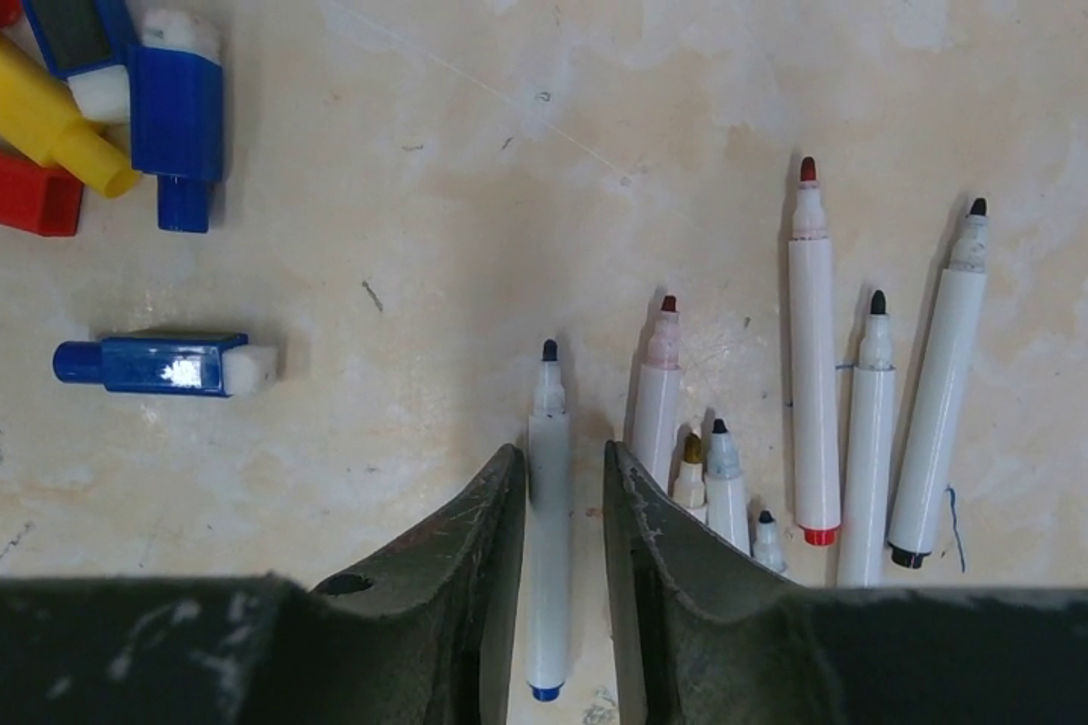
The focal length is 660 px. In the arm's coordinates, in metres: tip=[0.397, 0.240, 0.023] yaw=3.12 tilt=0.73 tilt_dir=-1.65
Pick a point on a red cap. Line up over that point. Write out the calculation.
Red cap: pixel (0, 189)
Where the gripper would land: (564, 456)
Gap right in the image ≈ -0.108 m
Gap up in the image ≈ 0.056 m
Image right, in the arm's axes = (cos(yaw), sin(yaw)) = (cos(3.12), sin(3.12)) = (-1.000, 0.022)
Image up, in the arm's axes = (-sin(yaw), cos(yaw)) = (-0.022, -1.000)
Move = gap right × image right + gap up × image up = -0.108 × (-1.000, 0.022) + 0.056 × (-0.022, -1.000) = (0.107, -0.058) m
New position = tip + move = (0.397, 0.240) + (0.107, -0.058) = (0.504, 0.182) m
Distance to move = √(0.107² + (-0.058)²) = 0.122 m
Lined up to begin with (within 0.02 m)? 0.122 ≥ 0.02, so no
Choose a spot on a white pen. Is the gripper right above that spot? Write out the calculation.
White pen: pixel (957, 305)
Where the gripper would land: (564, 456)
Gap right in the image ≈ 0.086 m
Gap up in the image ≈ 0.035 m
Image right, in the arm's axes = (cos(yaw), sin(yaw)) = (cos(3.12), sin(3.12)) = (-1.000, 0.022)
Image up, in the arm's axes = (-sin(yaw), cos(yaw)) = (-0.022, -1.000)
Move = gap right × image right + gap up × image up = 0.086 × (-1.000, 0.022) + 0.035 × (-0.022, -1.000) = (-0.087, -0.033) m
New position = tip + move = (0.397, 0.240) + (-0.087, -0.033) = (0.310, 0.207) m
Distance to move = √((-0.087)² + (-0.033)²) = 0.093 m
Lined up (within 0.02 m)? 0.093 ≥ 0.02, so no
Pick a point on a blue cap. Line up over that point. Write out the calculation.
Blue cap: pixel (76, 361)
Where the gripper would land: (564, 456)
Gap right in the image ≈ -0.100 m
Gap up in the image ≈ 0.023 m
Image right, in the arm's axes = (cos(yaw), sin(yaw)) = (cos(3.12), sin(3.12)) = (-1.000, 0.022)
Image up, in the arm's axes = (-sin(yaw), cos(yaw)) = (-0.022, -1.000)
Move = gap right × image right + gap up × image up = -0.100 × (-1.000, 0.022) + 0.023 × (-0.022, -1.000) = (0.099, -0.025) m
New position = tip + move = (0.397, 0.240) + (0.099, -0.025) = (0.496, 0.215) m
Distance to move = √(0.099² + (-0.025)²) = 0.102 m
Lined up to begin with (within 0.02 m)? 0.102 ≥ 0.02, so no
